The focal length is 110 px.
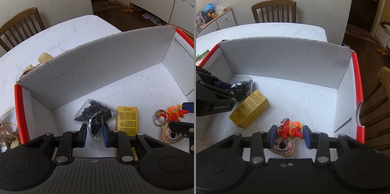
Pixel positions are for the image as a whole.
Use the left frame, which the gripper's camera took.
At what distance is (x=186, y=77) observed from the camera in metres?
0.168

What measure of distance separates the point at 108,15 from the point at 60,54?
2177mm

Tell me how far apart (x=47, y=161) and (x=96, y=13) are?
7.869 feet

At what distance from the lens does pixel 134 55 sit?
0.565 feet

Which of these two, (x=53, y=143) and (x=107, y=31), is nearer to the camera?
(x=53, y=143)

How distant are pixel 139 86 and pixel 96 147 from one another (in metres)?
0.139

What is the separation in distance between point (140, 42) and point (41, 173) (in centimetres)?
19.2

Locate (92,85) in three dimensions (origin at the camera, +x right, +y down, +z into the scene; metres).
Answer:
(-0.009, -0.020, 0.196)

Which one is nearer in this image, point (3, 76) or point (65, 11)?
point (3, 76)

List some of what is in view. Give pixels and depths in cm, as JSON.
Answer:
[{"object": "yellow carton", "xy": [127, 118], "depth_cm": 15.7}, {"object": "white corrugated box", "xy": [96, 67], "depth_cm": 16.1}, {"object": "marble table", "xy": [51, 38], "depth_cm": 31.1}]

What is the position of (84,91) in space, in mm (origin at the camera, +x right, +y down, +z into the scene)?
(-23, -10, 199)

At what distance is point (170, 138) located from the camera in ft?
0.446

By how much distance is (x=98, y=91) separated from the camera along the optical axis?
0.213 metres

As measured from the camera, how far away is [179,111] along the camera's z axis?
14.8 cm

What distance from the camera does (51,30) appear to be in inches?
13.22

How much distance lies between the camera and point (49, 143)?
0.077 m

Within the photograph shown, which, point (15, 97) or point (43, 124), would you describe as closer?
point (15, 97)

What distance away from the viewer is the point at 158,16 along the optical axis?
129.9cm
